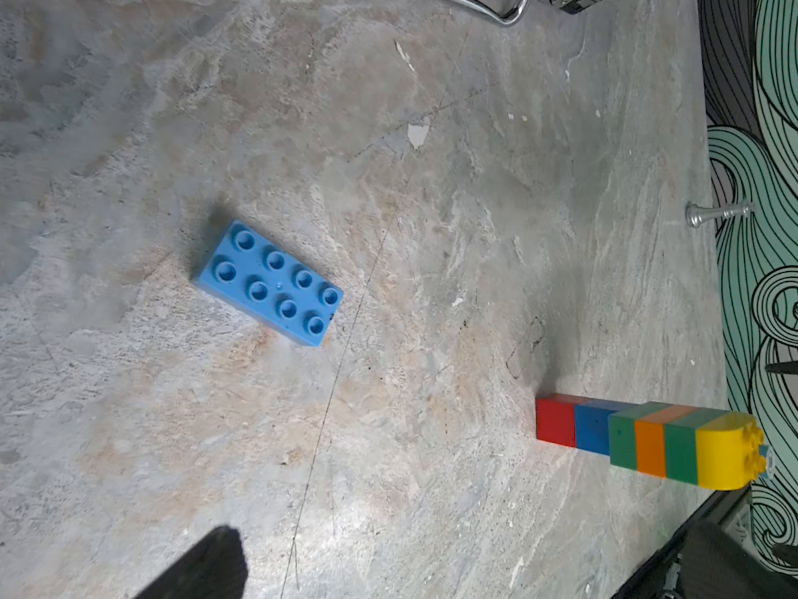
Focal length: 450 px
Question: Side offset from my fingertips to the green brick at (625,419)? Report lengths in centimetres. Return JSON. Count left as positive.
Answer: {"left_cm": -10.9}

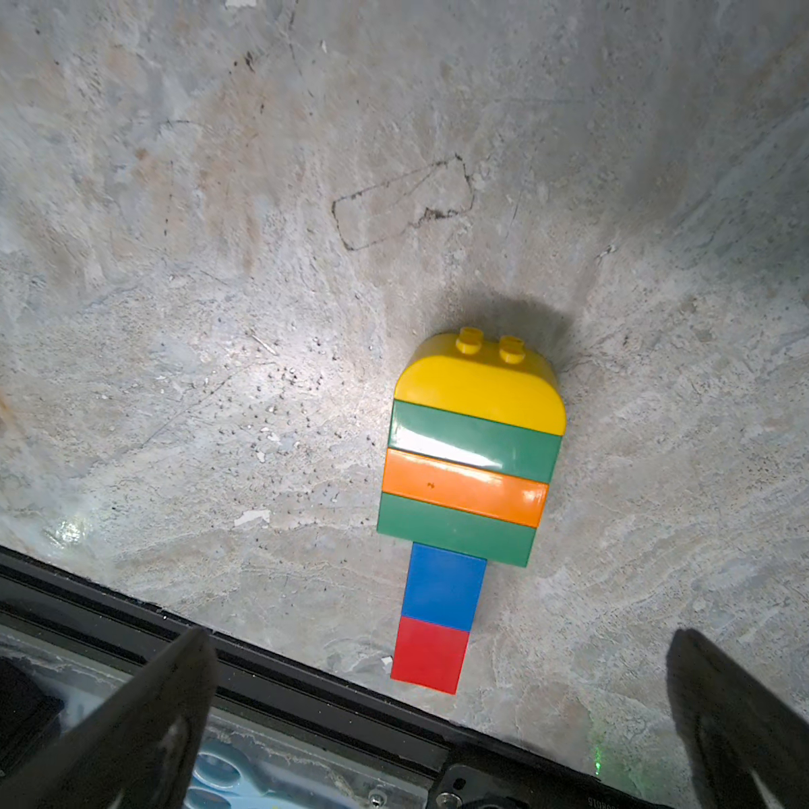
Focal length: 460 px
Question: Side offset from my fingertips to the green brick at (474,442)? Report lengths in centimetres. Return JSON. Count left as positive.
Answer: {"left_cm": -1.4}

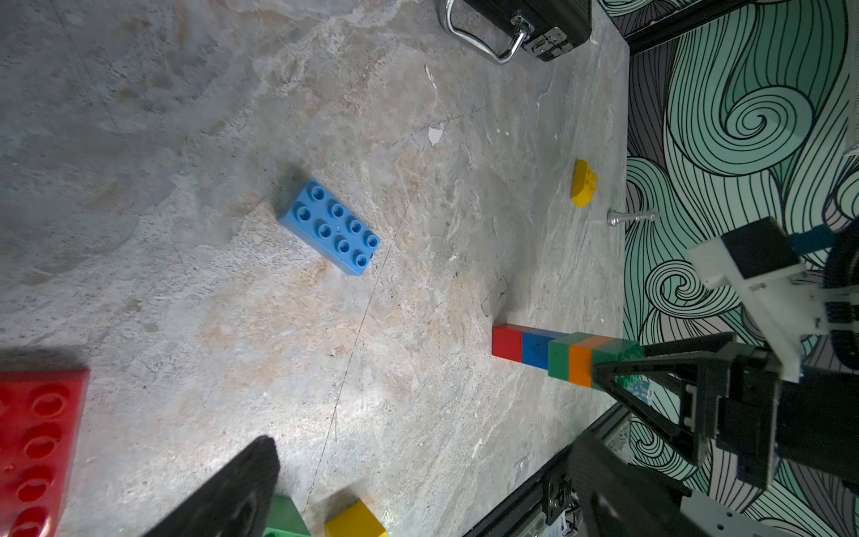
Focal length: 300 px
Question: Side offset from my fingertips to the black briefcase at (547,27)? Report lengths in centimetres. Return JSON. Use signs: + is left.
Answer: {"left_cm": -13.8}

